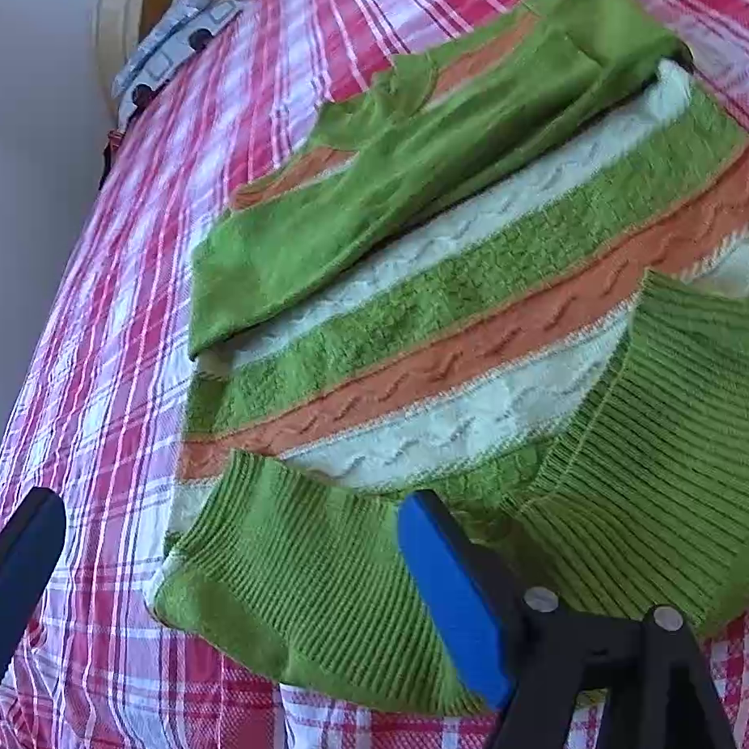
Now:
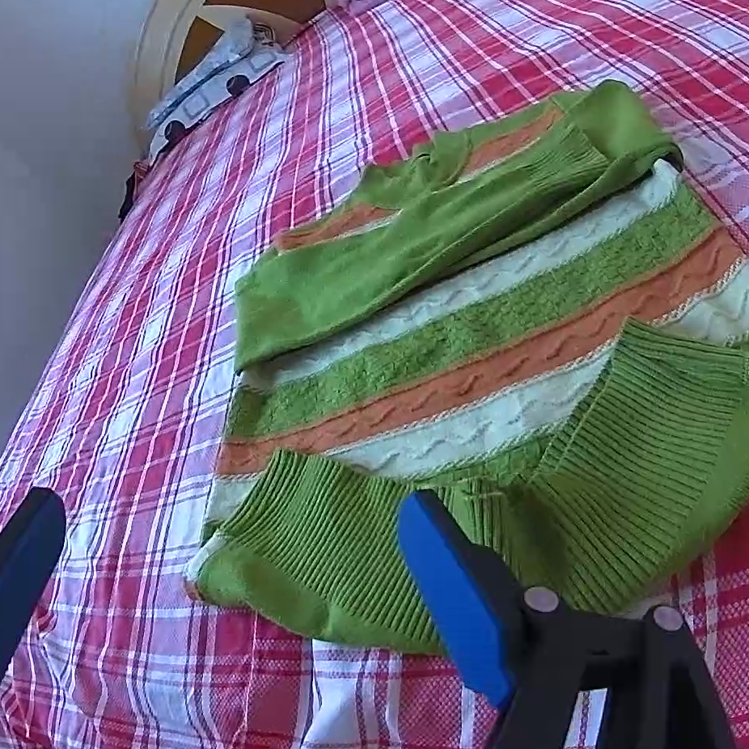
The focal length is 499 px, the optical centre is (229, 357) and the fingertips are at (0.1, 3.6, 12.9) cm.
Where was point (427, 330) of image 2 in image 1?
[394, 295]
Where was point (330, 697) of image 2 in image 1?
[300, 739]
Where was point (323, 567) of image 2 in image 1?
[280, 598]
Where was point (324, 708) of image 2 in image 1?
out of view
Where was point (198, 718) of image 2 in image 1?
[177, 746]
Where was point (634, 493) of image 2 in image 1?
[663, 528]
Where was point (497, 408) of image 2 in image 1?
[482, 398]
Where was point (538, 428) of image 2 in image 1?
[534, 427]
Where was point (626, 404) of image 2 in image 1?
[652, 395]
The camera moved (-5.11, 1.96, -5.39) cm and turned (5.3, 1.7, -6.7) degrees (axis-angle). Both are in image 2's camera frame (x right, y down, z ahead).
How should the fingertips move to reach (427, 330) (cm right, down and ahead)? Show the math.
Match in image 1: (394, 295)
Lens distortion: too large to triangulate
Depth by eye ≈ 33.3 cm
Right of the camera ≈ 14.0 cm
Down from the camera ≈ -1.9 cm
From the fingertips = (right, down, depth) - fingertips = (14.0, -1.9, 33.3) - (0.1, 3.6, 12.9) = (13.9, -5.5, 20.4) cm
Between the fingers? no
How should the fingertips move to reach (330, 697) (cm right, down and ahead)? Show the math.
Match in image 1: (300, 739)
Lens distortion: too large to triangulate
Depth by eye ≈ 22.6 cm
Right of the camera ≈ 5.6 cm
Down from the camera ≈ 18.9 cm
From the fingertips = (right, down, depth) - fingertips = (5.6, 18.9, 22.6) - (0.1, 3.6, 12.9) = (5.5, 15.3, 9.7) cm
Between the fingers? no
